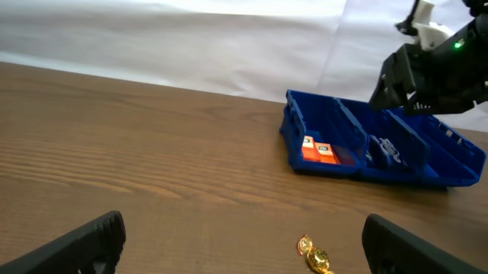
Expressed in the hand's own frame, the displacement to the gold candy near (317, 258) is 8 centimeters right, 16 centimeters down and 11 centimeters forward.
